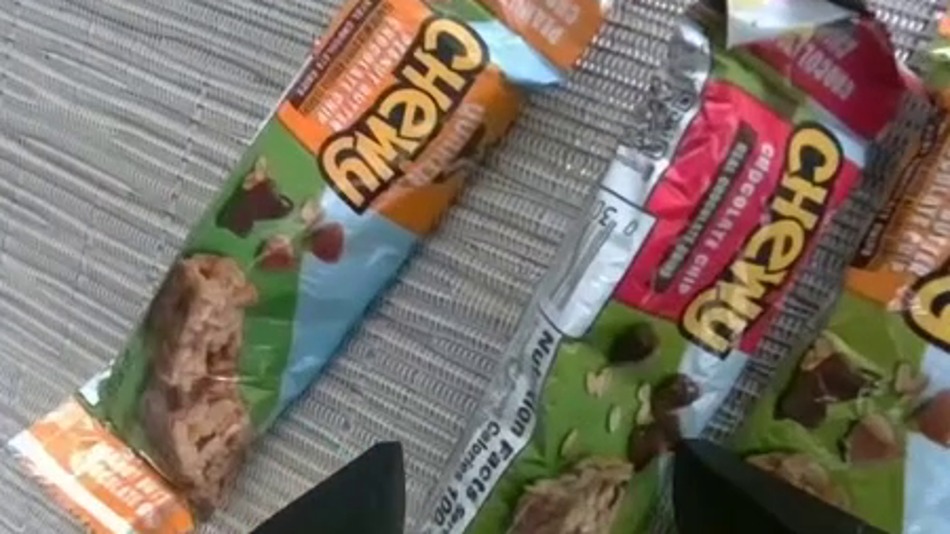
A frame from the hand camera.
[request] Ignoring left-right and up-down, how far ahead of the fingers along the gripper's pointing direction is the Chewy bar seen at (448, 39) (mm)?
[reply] 22 millimetres.
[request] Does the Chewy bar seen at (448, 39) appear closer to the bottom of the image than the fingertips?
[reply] No.
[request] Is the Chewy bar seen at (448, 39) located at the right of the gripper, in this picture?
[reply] No.
